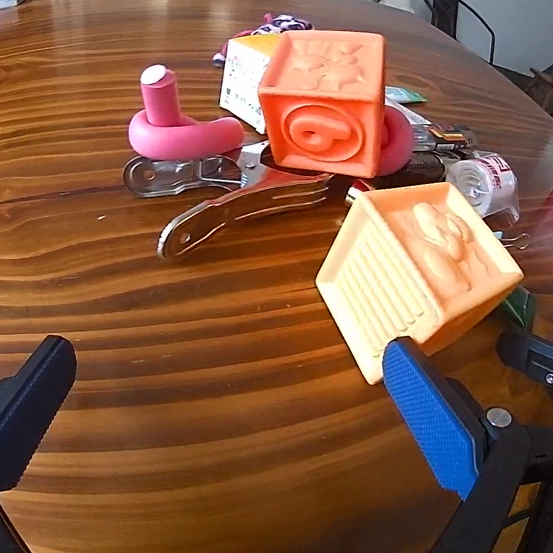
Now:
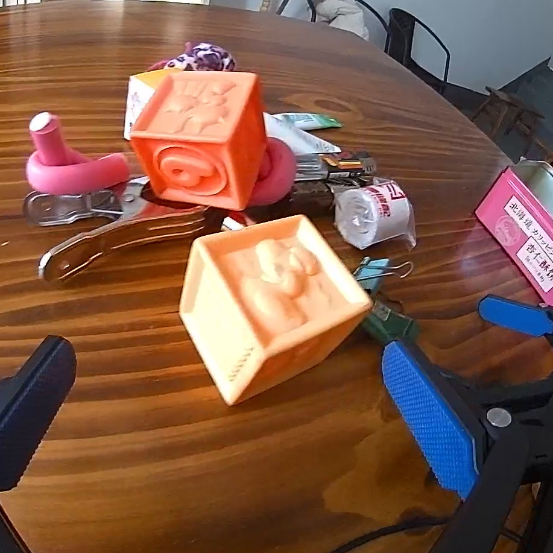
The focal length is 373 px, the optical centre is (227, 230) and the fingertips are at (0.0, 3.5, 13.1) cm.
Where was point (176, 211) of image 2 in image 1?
[301, 178]
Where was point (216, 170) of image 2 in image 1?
[353, 132]
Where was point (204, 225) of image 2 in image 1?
[327, 195]
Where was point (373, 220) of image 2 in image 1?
[488, 192]
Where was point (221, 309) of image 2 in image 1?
[385, 273]
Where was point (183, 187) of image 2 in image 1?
[310, 153]
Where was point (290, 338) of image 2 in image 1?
[462, 302]
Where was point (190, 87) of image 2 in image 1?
[313, 46]
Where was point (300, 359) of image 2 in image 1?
[455, 329]
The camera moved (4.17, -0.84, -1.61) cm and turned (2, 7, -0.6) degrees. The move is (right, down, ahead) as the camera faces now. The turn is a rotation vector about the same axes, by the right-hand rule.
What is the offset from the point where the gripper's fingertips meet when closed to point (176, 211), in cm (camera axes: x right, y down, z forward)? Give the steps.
In image 1: (301, 178)
Lens distortion: small
Corrected for the turn = (301, 178) rotated by (-2, -7, 0.6) degrees = (255, 192)
Disparity in x = 255 - 176 = 79 px
Pixels from centre = 255 - 227 = 28 px
Depth = (focal length * move right - pixels from centre * move ahead) / disparity = (373 * 4.17 - 28 * (-1.61)) / 79 = (1555.41 - (-45.08)) / 79 = 1600.49 / 79 = 20.3 cm
Right of the camera = (x - centre x) * depth / focal length = (176 - 227) * 20.3 / 373 = -2.8 cm
Down from the camera = (y - centre y) * depth / focal length = (211 - 230) * 20.3 / 373 = -1.0 cm
Offset = (right, down, depth) - fingertips = (-2.8, -1.0, 20.3) - (0.0, 3.5, 13.1) = (-2.8, -4.5, 7.2) cm
If I closed now, would that point be between the fingertips? no
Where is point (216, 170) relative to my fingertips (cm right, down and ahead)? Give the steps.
In image 1: (353, 132)
Lens distortion: too large to triangulate
Depth by eye ≈ 17.7 cm
Right of the camera = (x - centre x) * depth / focal length = (216 - 227) * 17.7 / 373 = -0.5 cm
Down from the camera = (y - centre y) * depth / focal length = (170 - 230) * 17.7 / 373 = -2.8 cm
Offset = (right, down, depth) - fingertips = (-0.5, -2.8, 17.7) - (0.0, 3.5, 13.1) = (-0.5, -6.3, 4.6) cm
If I closed now, would that point be between the fingertips? no
